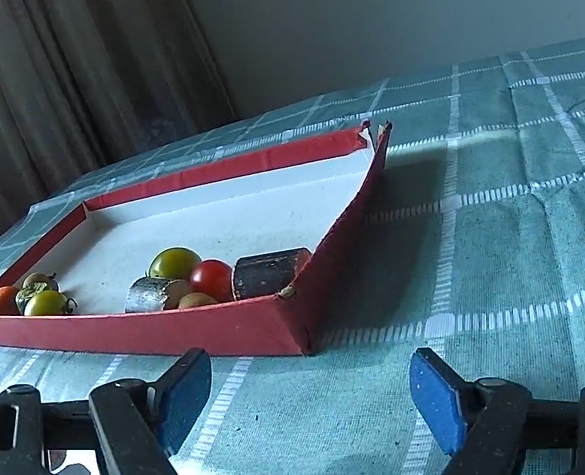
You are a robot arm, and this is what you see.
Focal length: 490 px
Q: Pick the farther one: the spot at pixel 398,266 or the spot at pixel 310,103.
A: The spot at pixel 310,103, I'd say.
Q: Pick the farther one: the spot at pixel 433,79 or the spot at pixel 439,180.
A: The spot at pixel 433,79, I'd say.
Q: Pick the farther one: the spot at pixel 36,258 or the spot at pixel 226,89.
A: The spot at pixel 226,89, I'd say.
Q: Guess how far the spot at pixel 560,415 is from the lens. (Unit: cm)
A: Somewhere near 8.1 cm.
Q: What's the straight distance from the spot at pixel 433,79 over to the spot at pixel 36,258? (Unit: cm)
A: I'd say 46.5 cm.
